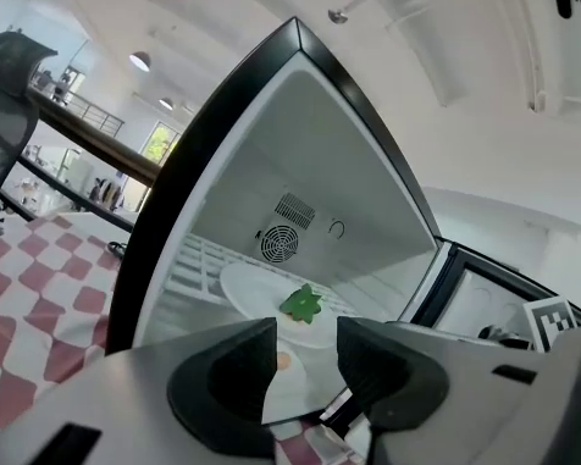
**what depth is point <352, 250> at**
It's 42.9 cm away.

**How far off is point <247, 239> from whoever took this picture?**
Point <247, 239> sits about 33.9 cm away.

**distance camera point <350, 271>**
Estimated at 40.9 cm.

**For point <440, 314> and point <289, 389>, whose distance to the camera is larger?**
Point <289, 389> is the farther one.

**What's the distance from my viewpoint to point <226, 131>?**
Its depth is about 9.7 cm.

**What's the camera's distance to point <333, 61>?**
Looks like 10.2 cm.

